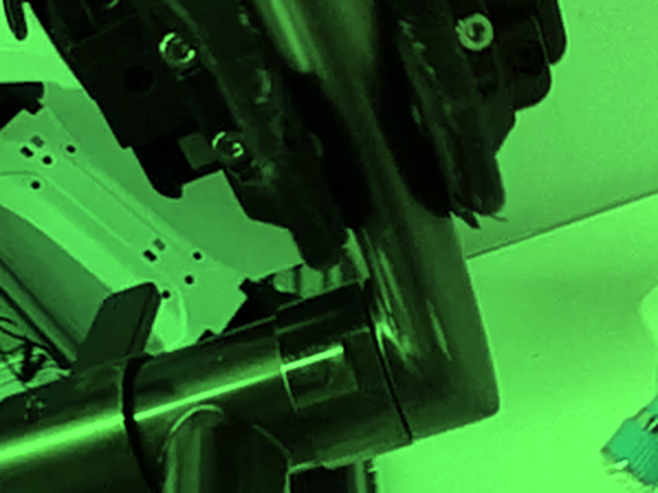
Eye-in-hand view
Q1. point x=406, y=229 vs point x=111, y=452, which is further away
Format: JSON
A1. {"estimate": "point x=111, y=452"}

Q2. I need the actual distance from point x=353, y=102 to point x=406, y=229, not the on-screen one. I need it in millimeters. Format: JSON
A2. {"estimate_mm": 17}

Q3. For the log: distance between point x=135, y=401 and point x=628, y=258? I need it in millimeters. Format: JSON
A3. {"estimate_mm": 574}

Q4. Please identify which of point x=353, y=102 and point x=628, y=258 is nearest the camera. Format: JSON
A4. {"estimate": "point x=353, y=102"}

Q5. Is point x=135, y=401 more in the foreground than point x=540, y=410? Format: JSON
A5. {"estimate": true}

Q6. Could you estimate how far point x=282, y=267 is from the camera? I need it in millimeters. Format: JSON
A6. {"estimate_mm": 725}

